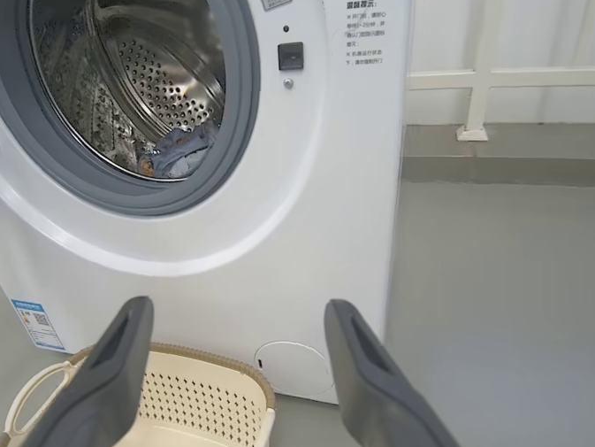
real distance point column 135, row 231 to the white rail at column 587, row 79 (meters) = 1.116
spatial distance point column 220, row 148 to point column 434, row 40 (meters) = 0.853
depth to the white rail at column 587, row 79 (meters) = 1.125
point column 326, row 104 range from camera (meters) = 0.382
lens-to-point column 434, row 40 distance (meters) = 1.097
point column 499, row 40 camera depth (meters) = 1.119
